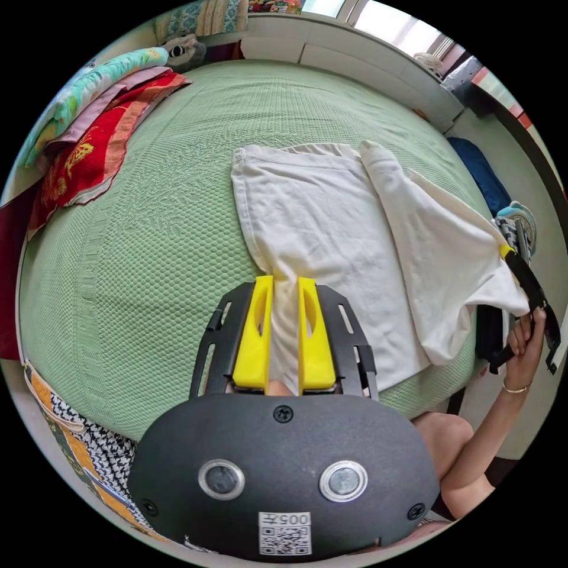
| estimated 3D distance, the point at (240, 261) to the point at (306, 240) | 8.2cm. |
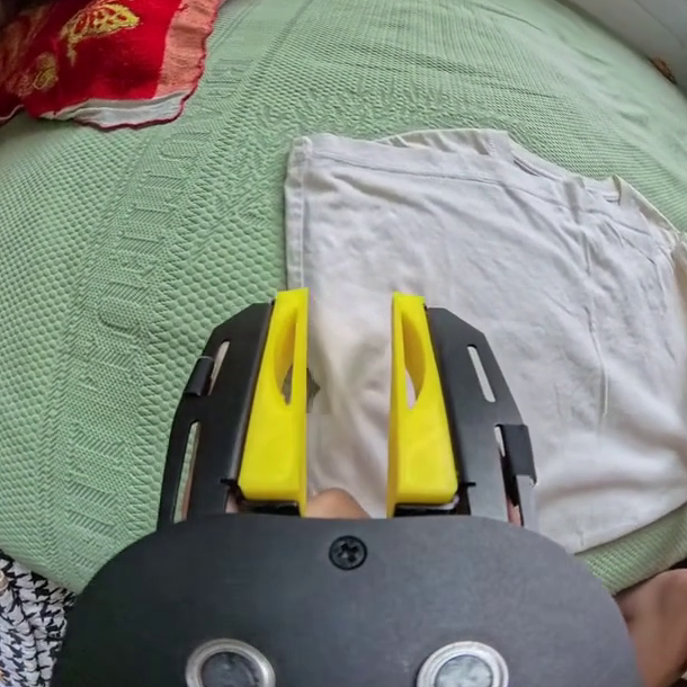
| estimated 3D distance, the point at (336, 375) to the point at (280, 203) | 13.7cm. |
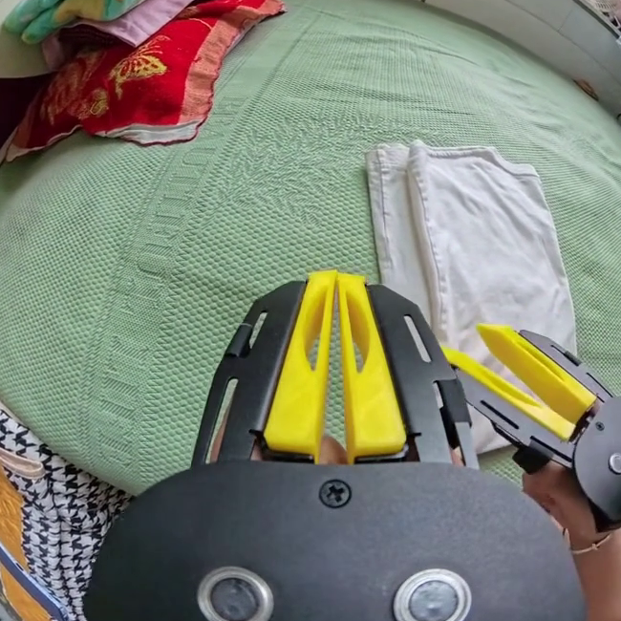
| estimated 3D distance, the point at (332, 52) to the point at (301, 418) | 64.5cm. |
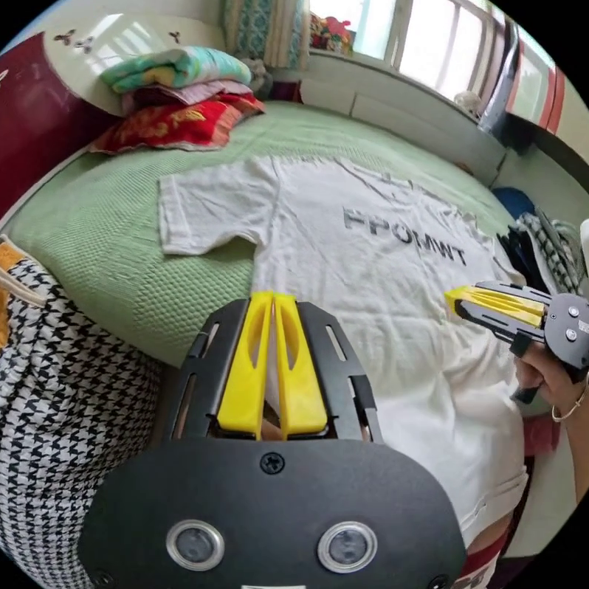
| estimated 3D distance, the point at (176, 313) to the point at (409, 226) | 40.5cm. |
